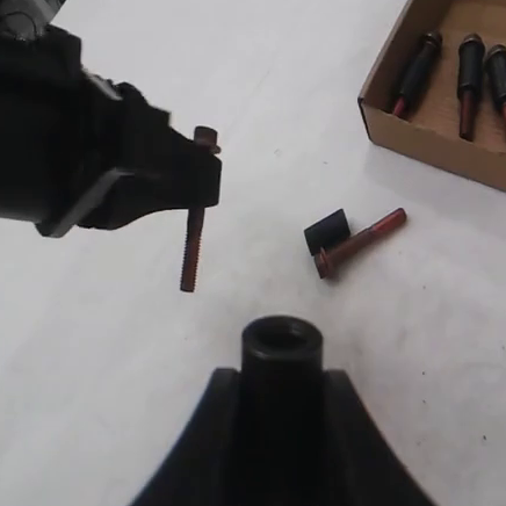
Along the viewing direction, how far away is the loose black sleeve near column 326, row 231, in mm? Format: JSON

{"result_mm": 371}

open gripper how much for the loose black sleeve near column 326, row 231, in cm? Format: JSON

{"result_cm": 1.9}

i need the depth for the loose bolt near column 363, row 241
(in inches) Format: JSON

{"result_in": 14.5}

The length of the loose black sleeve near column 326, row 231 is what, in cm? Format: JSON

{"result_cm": 3.1}

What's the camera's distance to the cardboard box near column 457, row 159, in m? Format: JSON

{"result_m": 0.356}

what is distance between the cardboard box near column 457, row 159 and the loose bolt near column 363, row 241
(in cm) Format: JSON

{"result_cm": 7.8}

